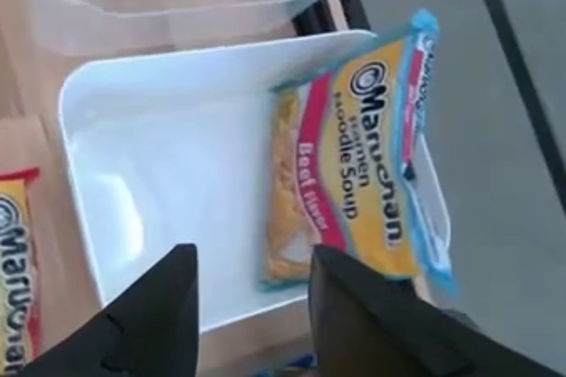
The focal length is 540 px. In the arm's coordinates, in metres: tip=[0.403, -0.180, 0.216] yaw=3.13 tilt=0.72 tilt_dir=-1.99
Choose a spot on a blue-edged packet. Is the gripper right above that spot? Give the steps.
Blue-edged packet: at (356, 147)
Going straight down, the gripper lands at: (99, 314)
Error right in the picture ≈ 0.119 m
Error up in the picture ≈ 0.084 m
Picture right, in the arm's axes = (cos(yaw), sin(yaw)) = (cos(3.13), sin(3.13)) = (-1.000, 0.012)
Picture up, in the arm's axes = (-sin(yaw), cos(yaw)) = (-0.012, -1.000)
Move = error right · picture right + error up · picture up = 0.119 · (-1.000, 0.012) + 0.084 · (-0.012, -1.000) = (-0.120, -0.083) m
Goal = tip + move = (0.403, -0.180) + (-0.120, -0.083) = (0.283, -0.263) m
Length of the move = √((-0.120)² + (-0.083)²) = 0.146 m
Lined up (within 0.02 m)? 0.146 ≥ 0.02, so no
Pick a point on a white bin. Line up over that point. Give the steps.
White bin: at (162, 159)
Going straight down, the gripper lands at: (99, 314)
Error right in the picture ≈ 0.033 m
Error up in the picture ≈ 0.093 m
Picture right, in the arm's axes = (cos(yaw), sin(yaw)) = (cos(3.13), sin(3.13)) = (-1.000, 0.012)
Picture up, in the arm's axes = (-sin(yaw), cos(yaw)) = (-0.012, -1.000)
Move = error right · picture right + error up · picture up = 0.033 · (-1.000, 0.012) + 0.093 · (-0.012, -1.000) = (-0.034, -0.093) m
Goal = tip + move = (0.403, -0.180) + (-0.034, -0.093) = (0.369, -0.273) m
Length of the move = √((-0.034)² + (-0.093)²) = 0.099 m
Lined up to begin with (within 0.02 m)? 0.099 ≥ 0.02, so no
